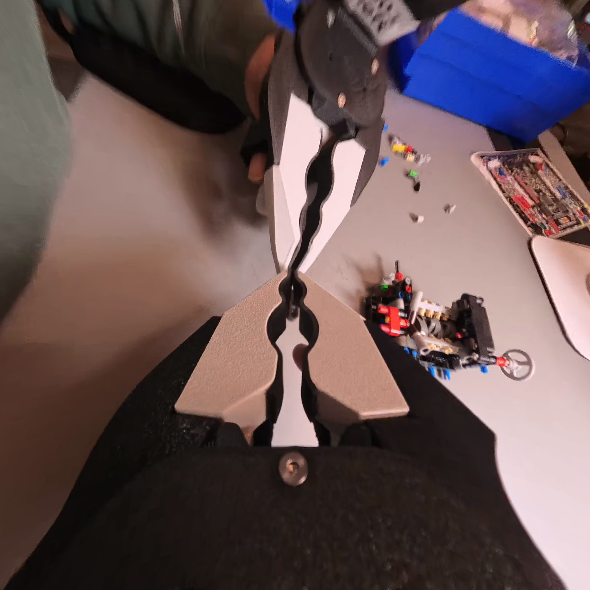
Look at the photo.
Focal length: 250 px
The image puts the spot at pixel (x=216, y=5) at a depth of 206 mm.
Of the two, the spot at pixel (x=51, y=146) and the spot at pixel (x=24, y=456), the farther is the spot at pixel (x=51, y=146).
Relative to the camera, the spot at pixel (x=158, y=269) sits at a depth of 192 mm.
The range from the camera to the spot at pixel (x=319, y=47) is 142 mm.
